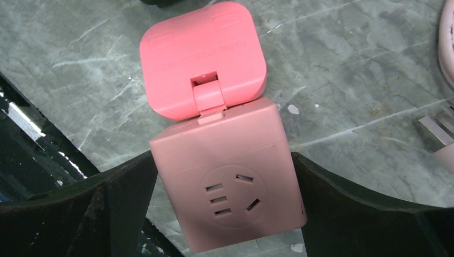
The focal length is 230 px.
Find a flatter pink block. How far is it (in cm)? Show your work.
Pixel: (222, 158)
Opposite edges: (210, 115), (248, 240)
Span in pixels = sqrt((248 - 210)**2 + (240 - 115)**2) = 131 px
Physical span ~ 6.1 cm
Distance from the camera = focal length * physical span / span in pixels = 230 * 6.1 / 131 = 10.7 cm
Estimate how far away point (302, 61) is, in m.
0.147
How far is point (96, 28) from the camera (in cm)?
14.7
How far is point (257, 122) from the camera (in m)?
0.099
